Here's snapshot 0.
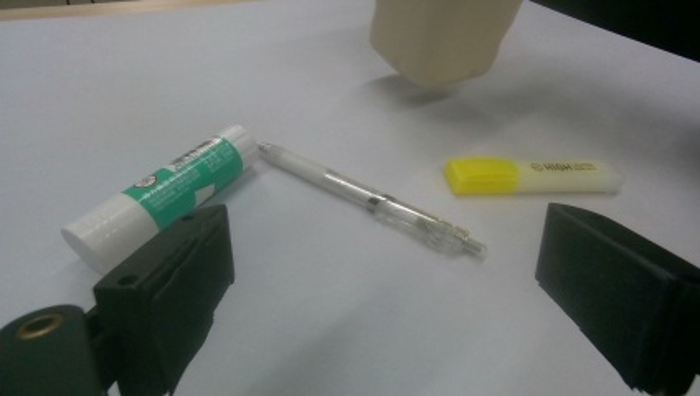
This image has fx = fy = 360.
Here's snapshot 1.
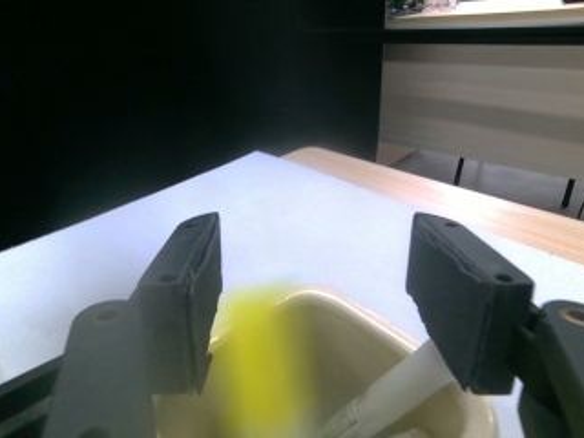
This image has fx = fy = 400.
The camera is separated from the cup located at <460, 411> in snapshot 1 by 10.1 cm.
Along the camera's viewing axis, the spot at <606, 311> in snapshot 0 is 7.1 cm out.
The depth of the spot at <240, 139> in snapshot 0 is 19.6 cm.
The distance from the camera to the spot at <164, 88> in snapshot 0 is 26.3 cm.
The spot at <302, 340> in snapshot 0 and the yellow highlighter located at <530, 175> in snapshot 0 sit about 16.8 cm from each other.
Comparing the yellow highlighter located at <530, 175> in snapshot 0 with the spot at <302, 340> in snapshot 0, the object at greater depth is the yellow highlighter located at <530, 175> in snapshot 0.
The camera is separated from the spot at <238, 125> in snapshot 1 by 104.6 cm.
